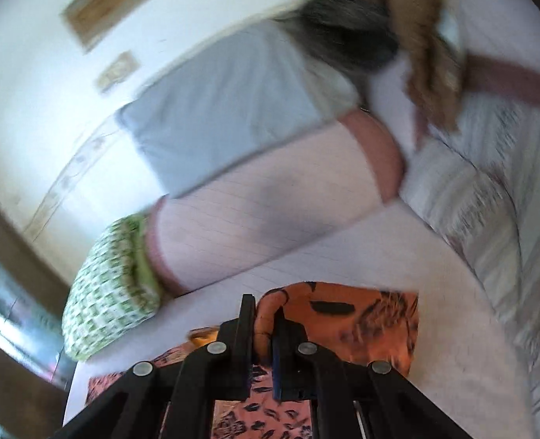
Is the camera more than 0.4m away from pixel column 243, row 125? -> yep
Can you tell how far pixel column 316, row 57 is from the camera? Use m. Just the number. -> 0.567
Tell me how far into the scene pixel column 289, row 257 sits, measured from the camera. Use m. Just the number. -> 0.668
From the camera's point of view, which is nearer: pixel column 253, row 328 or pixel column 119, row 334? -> pixel column 253, row 328
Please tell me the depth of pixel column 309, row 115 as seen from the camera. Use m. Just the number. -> 0.609
